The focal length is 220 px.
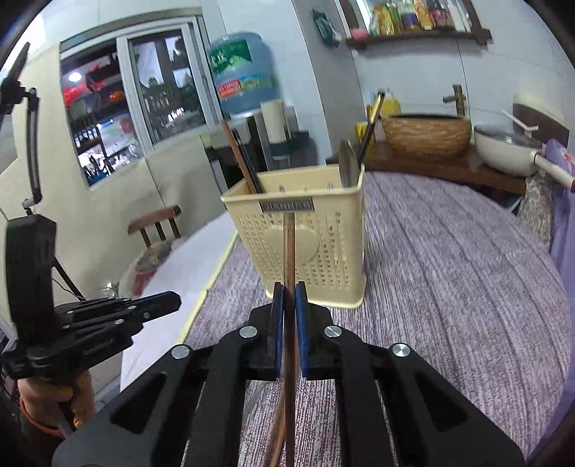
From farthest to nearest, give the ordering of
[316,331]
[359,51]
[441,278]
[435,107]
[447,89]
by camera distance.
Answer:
[359,51], [435,107], [447,89], [441,278], [316,331]

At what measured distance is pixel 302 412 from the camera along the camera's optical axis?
0.506 feet

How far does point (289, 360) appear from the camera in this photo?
0.10 metres

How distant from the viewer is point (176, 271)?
408 mm

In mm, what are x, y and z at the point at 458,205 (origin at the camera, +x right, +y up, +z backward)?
(359, 56, -363)

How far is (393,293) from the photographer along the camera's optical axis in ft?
0.82

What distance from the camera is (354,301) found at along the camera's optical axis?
24.6 centimetres

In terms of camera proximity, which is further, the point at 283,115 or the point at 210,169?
the point at 210,169

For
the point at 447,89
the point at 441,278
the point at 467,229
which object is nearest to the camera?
the point at 441,278

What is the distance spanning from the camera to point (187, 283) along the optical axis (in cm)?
36.6

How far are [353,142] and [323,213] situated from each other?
97.0 centimetres

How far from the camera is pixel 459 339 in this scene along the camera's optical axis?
0.16 m

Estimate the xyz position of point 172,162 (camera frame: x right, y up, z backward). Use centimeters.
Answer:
(-53.4, 32.3, -88.9)

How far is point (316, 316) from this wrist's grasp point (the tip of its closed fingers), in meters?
0.04

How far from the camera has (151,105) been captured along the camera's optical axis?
31.12 inches

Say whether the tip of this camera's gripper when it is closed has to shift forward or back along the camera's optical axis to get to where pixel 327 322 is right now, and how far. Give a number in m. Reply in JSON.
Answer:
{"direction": "back", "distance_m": 0.043}

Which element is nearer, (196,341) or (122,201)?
(196,341)

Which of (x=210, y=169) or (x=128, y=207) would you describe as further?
(x=210, y=169)

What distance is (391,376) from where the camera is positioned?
56mm

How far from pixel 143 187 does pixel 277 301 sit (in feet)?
3.23

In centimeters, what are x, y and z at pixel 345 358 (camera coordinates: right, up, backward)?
(1.9, -4.2, -6.3)

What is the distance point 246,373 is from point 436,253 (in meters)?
0.32

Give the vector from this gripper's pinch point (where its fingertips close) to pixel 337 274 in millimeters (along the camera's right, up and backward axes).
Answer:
(52, -9, -99)

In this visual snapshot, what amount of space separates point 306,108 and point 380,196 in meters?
0.62

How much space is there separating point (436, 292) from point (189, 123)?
1186 millimetres

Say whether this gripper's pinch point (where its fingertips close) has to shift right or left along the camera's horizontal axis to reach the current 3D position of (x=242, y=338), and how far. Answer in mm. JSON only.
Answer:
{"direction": "left", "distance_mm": 18}
